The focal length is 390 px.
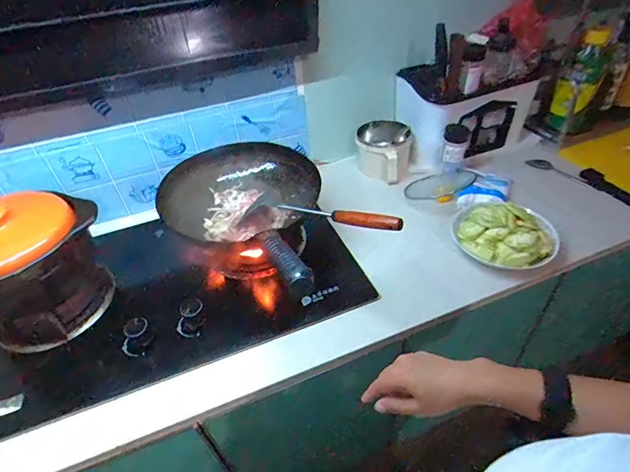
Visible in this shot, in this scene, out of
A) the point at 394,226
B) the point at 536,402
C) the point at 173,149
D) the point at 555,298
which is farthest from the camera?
the point at 173,149

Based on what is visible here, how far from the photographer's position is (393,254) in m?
0.795

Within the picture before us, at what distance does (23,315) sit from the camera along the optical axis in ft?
2.137

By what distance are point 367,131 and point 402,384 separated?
712 mm

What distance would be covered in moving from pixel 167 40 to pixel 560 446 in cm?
84.6

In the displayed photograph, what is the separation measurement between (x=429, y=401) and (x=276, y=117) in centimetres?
70.4

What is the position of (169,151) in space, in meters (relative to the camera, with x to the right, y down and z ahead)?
(-0.325, -0.188, 0.871)

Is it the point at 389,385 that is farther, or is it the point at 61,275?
the point at 61,275

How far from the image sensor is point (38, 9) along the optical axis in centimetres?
67.5

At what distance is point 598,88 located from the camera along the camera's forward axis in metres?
1.022

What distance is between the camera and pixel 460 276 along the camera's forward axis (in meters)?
0.729

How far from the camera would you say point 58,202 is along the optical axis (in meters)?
0.683

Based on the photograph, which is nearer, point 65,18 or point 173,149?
point 65,18

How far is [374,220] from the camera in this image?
601mm

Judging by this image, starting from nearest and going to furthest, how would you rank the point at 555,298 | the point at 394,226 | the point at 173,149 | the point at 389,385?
the point at 389,385, the point at 394,226, the point at 555,298, the point at 173,149

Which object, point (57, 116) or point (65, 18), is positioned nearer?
point (65, 18)

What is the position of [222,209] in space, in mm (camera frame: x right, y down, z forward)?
(-190, -55, 805)

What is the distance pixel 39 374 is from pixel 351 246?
0.589 metres

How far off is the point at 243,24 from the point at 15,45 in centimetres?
40.8

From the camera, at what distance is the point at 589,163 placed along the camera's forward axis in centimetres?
106.3

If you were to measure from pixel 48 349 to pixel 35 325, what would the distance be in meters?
0.048

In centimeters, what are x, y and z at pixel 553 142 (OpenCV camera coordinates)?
(63.2, -24.8, 103.6)

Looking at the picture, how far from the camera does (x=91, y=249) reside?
72.0cm
